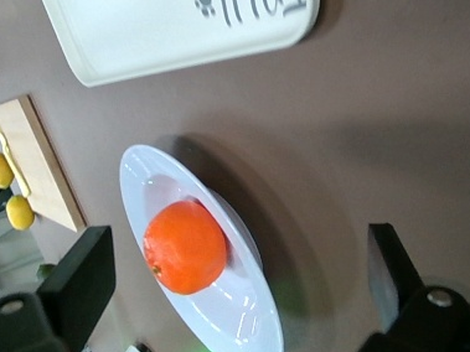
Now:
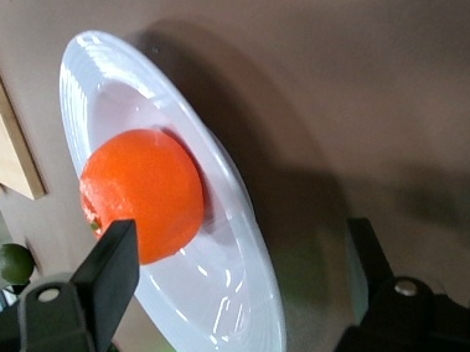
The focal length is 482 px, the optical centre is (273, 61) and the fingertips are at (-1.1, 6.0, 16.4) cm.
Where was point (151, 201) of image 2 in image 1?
[194, 254]
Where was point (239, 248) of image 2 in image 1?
[252, 280]
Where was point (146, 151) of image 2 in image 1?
[188, 221]
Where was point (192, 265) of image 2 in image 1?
[221, 292]
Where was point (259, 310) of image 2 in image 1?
[266, 321]
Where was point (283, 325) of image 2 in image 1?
[281, 331]
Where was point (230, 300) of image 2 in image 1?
[247, 315]
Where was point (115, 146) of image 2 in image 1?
[167, 217]
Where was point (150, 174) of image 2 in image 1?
[192, 236]
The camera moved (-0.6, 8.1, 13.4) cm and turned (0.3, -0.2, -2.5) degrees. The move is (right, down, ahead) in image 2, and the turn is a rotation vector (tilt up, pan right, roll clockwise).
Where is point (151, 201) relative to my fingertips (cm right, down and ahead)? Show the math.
Match in image 1: (194, 254)
Lens distortion: small
Corrected for the turn = (194, 254) rotated by (-0.3, 0.2, 2.5) degrees = (187, 253)
Disparity in y = 253 - 201 = 52 px
Pixels from centre = 253 - 61 = 192 px
Depth = (focal length · move down - pixels from centre · move ahead) / disparity = (482 · 8.1 - 192 · 13.4) / 52 = (3904.2 - 2572.8) / 52 = 1331.4 / 52 = 25.6 cm
Right of the camera = (x - centre x) · depth / focal length = (151 - 273) · 25.6 / 482 = -6.5 cm
Down from the camera = (y - centre y) · depth / focal length = (201 - 61) · 25.6 / 482 = 7.4 cm
From the fingertips = (right, down, depth) - fingertips = (-6.5, 7.4, 25.6) - (-1.1, 6.0, 16.4) = (-5.4, 1.4, 9.2) cm
Between the fingers? no
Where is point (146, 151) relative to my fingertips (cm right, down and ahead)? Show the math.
Match in image 1: (188, 221)
Lens distortion: small
Corrected for the turn = (188, 221) rotated by (-0.3, 0.2, 2.5) degrees = (183, 220)
Disparity in y = 220 - 151 = 69 px
Pixels from centre = 220 - 61 = 159 px
Depth = (focal length · move down - pixels from centre · move ahead) / disparity = (482 · 8.1 - 159 · 13.4) / 69 = (3904.2 - 2130.6) / 69 = 1773.6 / 69 = 25.7 cm
Right of the camera = (x - centre x) · depth / focal length = (146 - 273) · 25.7 / 482 = -6.8 cm
Down from the camera = (y - centre y) · depth / focal length = (151 - 61) · 25.7 / 482 = 4.8 cm
From the fingertips = (right, down, depth) - fingertips = (-6.8, 4.8, 25.7) - (-1.1, 6.0, 16.4) = (-5.7, -1.2, 9.3) cm
Between the fingers? no
